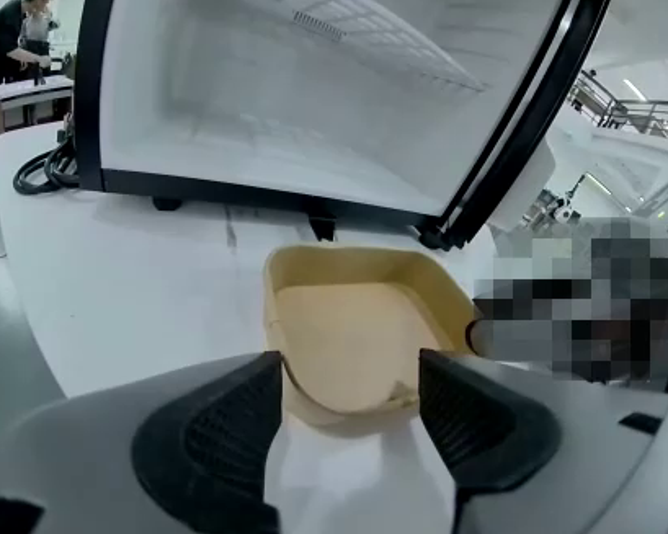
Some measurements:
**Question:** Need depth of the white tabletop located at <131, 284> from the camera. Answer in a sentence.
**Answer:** It's about 15.2 cm away.

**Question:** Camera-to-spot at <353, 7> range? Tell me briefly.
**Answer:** About 15.0 cm.

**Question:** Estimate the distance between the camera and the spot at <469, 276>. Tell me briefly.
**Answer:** About 32.9 cm from the camera.

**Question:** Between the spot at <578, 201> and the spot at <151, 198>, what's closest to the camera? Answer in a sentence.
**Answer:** The spot at <151, 198> is nearer the lens.

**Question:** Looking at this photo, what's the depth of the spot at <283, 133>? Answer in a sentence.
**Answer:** Its depth is about 30.4 cm.

